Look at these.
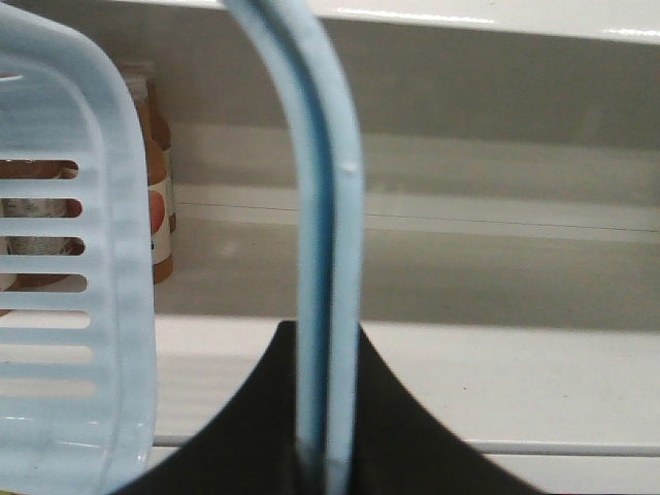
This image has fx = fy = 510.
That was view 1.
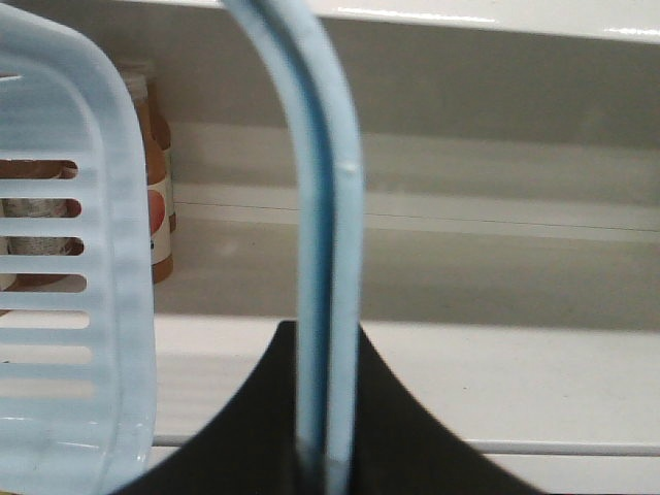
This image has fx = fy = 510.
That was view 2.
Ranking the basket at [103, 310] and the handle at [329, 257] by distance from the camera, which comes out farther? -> basket
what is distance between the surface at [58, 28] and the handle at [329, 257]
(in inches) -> 5.8
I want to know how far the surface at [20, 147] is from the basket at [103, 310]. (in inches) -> 3.0
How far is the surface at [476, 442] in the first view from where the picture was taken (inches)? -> 14.4
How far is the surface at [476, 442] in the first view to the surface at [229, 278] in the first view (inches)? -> 11.2
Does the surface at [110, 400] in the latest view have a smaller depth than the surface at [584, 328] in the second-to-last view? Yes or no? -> yes
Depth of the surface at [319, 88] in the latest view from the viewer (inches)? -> 3.1
